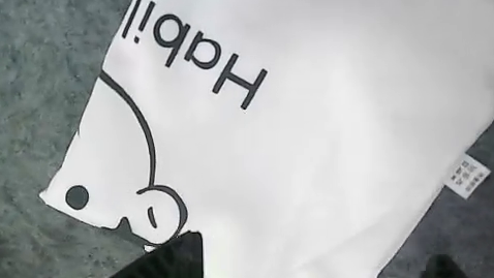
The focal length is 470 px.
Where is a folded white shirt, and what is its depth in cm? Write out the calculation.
Pixel: (311, 98)
Endpoints: (124, 14), (447, 180)
Apparent size = sqrt((447 - 124)^2 + (180 - 14)^2) = 363 px
Actual size: about 16.5 cm
Depth = focal length * actual size / apparent size = 470 * 16.5 / 363 = 21.4 cm
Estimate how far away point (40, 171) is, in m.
0.253
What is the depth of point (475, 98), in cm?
19.9
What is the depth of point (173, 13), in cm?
21.1
